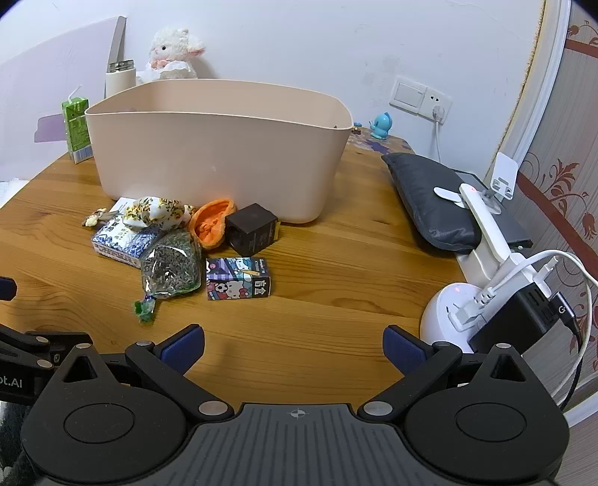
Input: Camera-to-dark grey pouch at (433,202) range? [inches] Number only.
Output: 12.7
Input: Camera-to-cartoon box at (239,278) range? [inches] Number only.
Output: 8.4
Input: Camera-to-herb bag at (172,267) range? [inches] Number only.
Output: 8.2
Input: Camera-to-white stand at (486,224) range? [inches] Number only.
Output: 10.7
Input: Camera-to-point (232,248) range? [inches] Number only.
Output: 10.5
